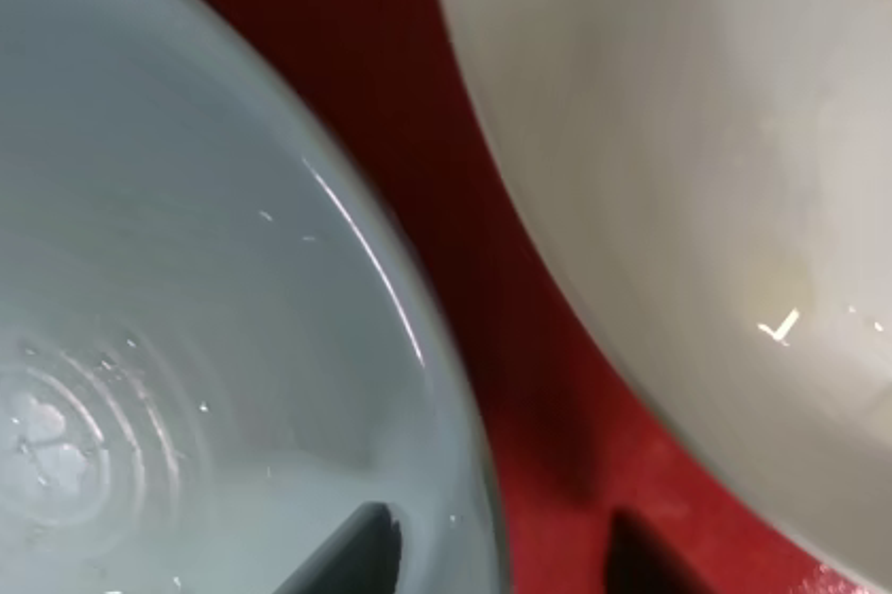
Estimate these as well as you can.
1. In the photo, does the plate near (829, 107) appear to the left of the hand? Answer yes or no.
no
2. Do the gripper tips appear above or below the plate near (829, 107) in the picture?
below
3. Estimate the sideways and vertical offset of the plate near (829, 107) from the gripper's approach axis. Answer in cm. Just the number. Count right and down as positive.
[3.9, -5.7]
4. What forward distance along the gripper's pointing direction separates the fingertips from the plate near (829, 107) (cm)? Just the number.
1.0
